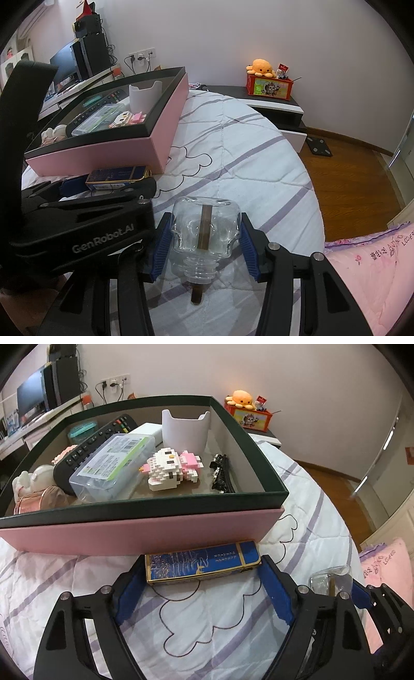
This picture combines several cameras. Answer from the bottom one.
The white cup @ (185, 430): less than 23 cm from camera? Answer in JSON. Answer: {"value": true}
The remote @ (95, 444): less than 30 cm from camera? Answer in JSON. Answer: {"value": true}
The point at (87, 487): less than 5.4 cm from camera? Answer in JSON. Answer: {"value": false}
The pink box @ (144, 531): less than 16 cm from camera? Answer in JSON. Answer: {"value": true}
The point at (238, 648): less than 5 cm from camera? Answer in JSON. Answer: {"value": false}
